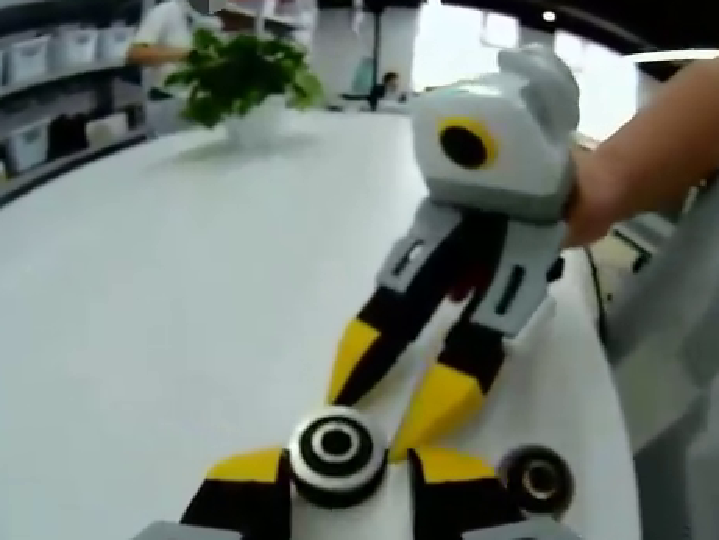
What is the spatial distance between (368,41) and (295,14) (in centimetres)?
107.9

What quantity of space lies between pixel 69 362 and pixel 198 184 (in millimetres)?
371

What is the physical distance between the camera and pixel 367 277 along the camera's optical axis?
26.3cm

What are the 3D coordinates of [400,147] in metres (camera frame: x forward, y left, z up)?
(0.766, -0.100, 0.298)

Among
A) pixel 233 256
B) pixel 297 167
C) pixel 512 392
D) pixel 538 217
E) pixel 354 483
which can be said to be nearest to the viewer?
pixel 354 483

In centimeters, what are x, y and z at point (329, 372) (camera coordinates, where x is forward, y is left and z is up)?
(17.9, 1.6, -5.7)

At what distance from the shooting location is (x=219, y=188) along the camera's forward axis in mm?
445

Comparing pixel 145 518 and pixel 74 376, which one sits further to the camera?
pixel 74 376

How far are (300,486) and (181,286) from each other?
0.188 meters

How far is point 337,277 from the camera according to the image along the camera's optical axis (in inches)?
10.27

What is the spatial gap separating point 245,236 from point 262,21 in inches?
134.48

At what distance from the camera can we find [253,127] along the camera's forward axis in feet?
2.145

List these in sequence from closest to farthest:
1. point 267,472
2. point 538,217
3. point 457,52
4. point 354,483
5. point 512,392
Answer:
point 267,472 → point 354,483 → point 538,217 → point 512,392 → point 457,52

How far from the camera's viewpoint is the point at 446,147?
138mm

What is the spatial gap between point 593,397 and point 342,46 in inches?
191.10

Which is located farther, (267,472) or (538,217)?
(538,217)

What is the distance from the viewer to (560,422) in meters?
0.152

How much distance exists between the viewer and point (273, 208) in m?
0.378

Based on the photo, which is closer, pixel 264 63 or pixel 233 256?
pixel 233 256

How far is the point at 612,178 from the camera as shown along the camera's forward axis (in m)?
0.171

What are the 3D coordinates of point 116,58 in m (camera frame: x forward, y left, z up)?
(1.329, 1.474, 1.367)

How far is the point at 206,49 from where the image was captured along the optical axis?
56.8 cm

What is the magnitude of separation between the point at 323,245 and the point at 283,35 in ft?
13.142
